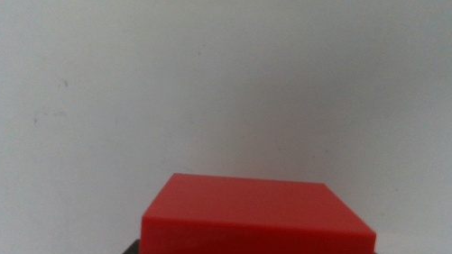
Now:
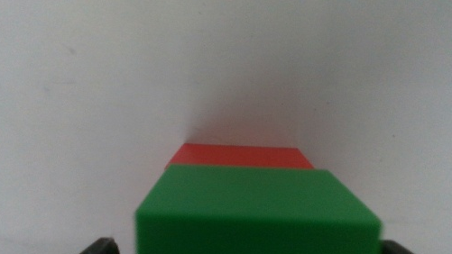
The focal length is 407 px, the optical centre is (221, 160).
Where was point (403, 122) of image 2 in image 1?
[406, 175]
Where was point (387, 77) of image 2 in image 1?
[390, 128]
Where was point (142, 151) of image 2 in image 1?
[129, 190]
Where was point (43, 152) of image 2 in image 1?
[24, 185]
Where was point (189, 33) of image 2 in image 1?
[187, 71]
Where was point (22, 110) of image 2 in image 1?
[6, 139]
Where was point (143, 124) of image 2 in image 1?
[133, 161]
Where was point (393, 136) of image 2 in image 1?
[396, 190]
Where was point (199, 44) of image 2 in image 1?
[197, 83]
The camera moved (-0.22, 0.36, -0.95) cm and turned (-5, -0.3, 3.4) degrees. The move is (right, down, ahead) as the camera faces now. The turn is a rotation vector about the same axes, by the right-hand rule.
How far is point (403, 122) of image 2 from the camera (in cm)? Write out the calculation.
Match in image 1: (406, 175)
Lens distortion: small
Without the rotation = (406, 175) rotated by (5, 0.3, -3.4) degrees = (408, 128)
Shift in y = 128 − 122 = 6 px, too small to triangulate
Depth by eye ≈ 16.7 cm
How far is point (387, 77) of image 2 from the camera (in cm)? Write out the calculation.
Match in image 1: (390, 128)
Lens distortion: small
Without the rotation = (390, 128) rotated by (5, 0.3, -3.4) degrees = (391, 82)
Shift in y = 82 − 77 = 5 px, too small to triangulate
Depth by eye ≈ 16.3 cm
